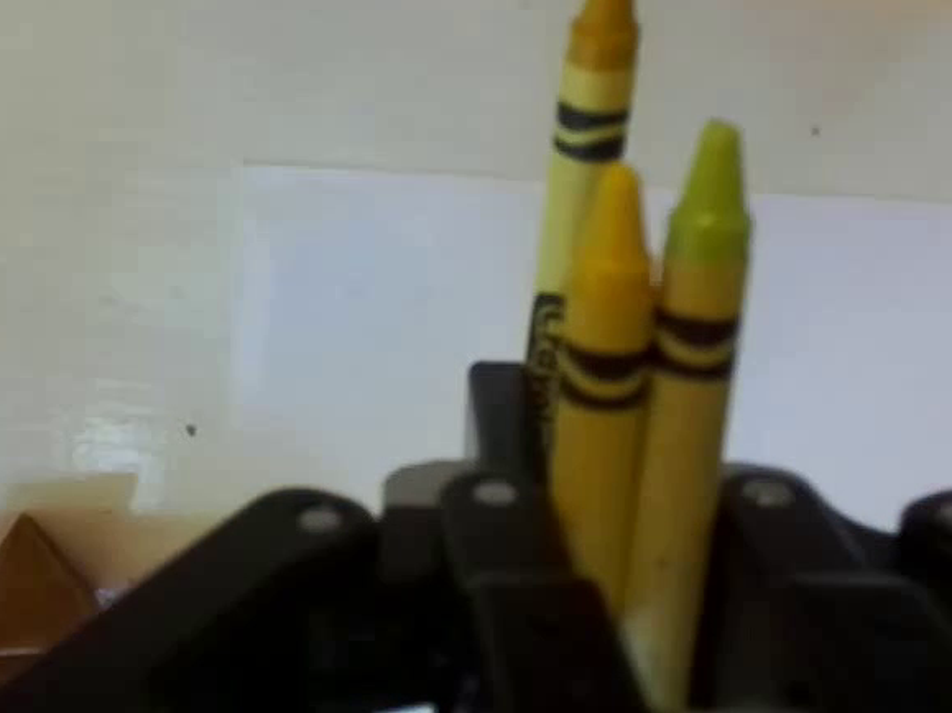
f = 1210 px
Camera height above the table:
15.4 centimeters
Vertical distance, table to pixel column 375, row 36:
0.0 centimeters
